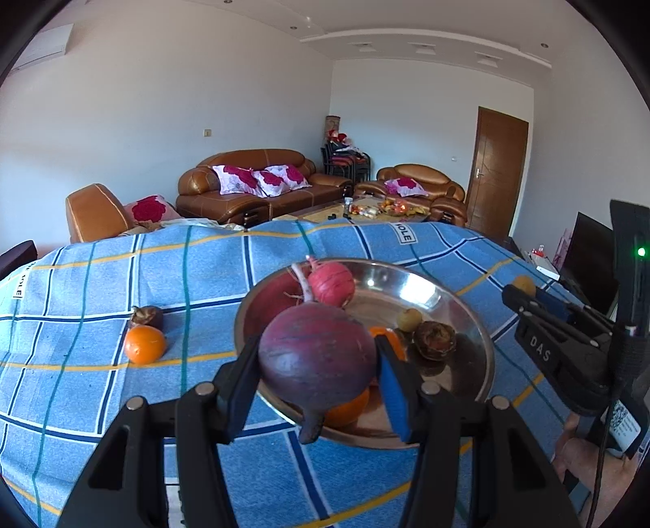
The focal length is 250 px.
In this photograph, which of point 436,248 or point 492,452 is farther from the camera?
point 436,248

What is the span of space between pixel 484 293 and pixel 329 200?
286.9 centimetres

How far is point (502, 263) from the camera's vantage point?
1.010 ft

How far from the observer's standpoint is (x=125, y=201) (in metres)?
1.747

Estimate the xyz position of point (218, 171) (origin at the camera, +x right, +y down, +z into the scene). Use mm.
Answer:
(-983, -1051, 2160)

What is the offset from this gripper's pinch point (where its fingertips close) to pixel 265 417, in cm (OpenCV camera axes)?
(-3.8, 6.7, 2.7)

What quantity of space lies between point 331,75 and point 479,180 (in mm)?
3200

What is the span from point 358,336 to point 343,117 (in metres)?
4.688

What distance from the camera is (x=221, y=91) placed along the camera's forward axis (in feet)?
6.883

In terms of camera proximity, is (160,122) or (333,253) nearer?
(333,253)

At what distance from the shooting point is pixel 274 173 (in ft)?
8.706

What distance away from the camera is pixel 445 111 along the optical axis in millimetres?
2914

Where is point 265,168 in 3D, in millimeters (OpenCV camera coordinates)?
(-621, -1308, 2724)

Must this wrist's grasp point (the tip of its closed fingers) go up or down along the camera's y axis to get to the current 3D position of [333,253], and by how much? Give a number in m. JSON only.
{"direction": "up", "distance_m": 0.066}

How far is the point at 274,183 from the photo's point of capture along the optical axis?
2.433 metres

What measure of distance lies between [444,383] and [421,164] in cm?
412.1

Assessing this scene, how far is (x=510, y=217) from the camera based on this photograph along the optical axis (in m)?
3.096

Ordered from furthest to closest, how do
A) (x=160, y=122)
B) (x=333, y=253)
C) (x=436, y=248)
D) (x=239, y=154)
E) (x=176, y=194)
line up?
(x=239, y=154) > (x=176, y=194) > (x=160, y=122) > (x=436, y=248) > (x=333, y=253)

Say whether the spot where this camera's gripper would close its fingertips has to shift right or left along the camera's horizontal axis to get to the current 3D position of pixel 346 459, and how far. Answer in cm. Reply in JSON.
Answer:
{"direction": "right", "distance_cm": 1.9}

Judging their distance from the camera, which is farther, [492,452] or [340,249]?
[340,249]

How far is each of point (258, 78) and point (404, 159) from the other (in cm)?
256.2

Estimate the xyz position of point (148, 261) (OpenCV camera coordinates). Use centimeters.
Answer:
(-20.9, -2.0, 25.6)

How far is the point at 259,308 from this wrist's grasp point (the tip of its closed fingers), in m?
0.111

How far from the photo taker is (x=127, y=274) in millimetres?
244

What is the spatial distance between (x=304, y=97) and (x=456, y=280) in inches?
161.19

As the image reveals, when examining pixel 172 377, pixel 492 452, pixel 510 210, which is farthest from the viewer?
pixel 510 210

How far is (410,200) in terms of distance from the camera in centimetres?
287.5
